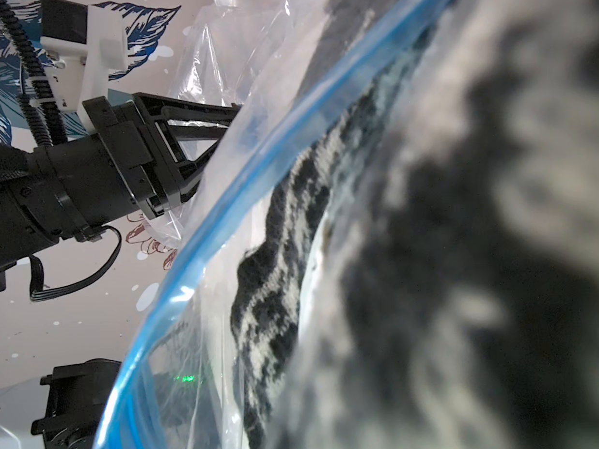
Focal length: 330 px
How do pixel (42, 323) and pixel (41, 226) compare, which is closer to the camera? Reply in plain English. Looking at pixel (42, 323) and pixel (41, 226), the camera sits closer to pixel (41, 226).
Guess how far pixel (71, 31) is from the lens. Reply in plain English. The distance from the camera to pixel (71, 31) is 22.9 cm.
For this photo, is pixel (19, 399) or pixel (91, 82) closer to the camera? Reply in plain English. Out of pixel (19, 399) and pixel (91, 82), closest to the camera is pixel (91, 82).
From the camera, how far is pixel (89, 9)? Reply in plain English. The distance between the lens and pixel (89, 9) is 23.3 cm.
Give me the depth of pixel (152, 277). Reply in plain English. The z-distance from the camera to pixel (152, 277) is 69.4 cm.
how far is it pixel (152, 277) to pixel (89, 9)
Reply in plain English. As the crow flies, pixel (152, 277) to pixel (89, 9) is 53.6 cm.
